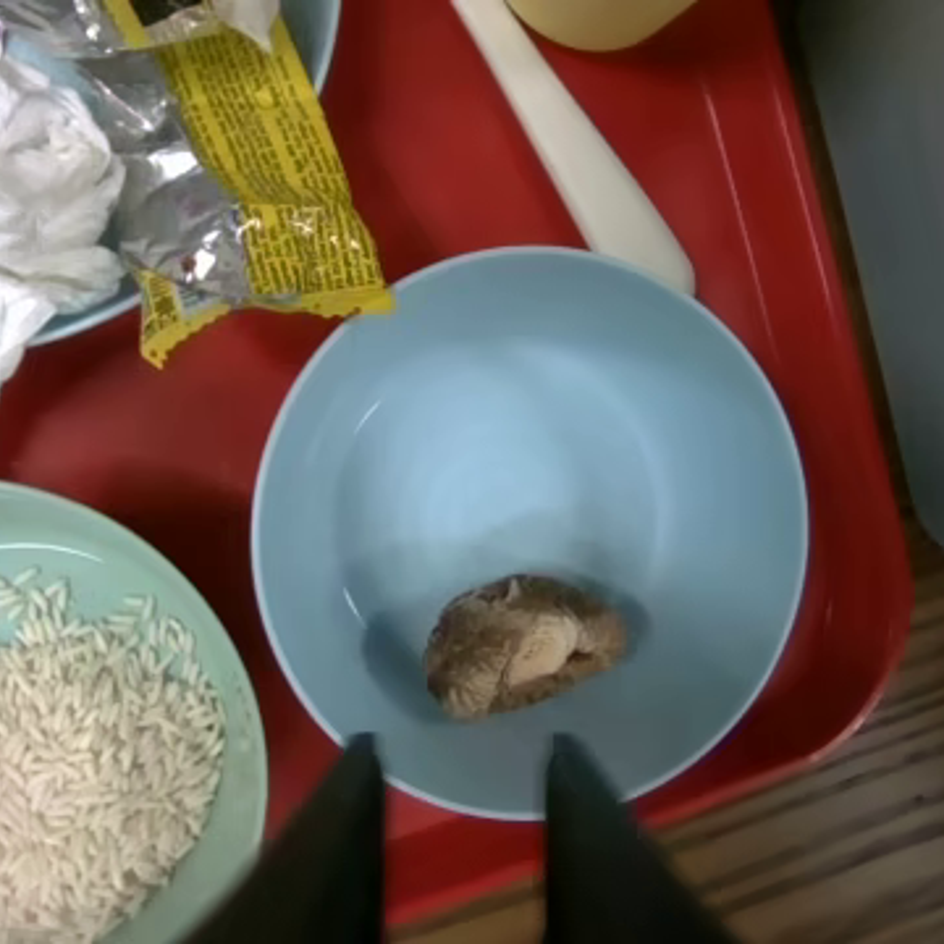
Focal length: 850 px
Question: In a left-to-right mirrored copy of this picture, which half holds the part of the red serving tray at (129, 436): right or left?
Answer: Right

Question: Hit the red serving tray at (129, 436) from its left side, as seen in the image: would it move toward the picture's middle?
Answer: Yes

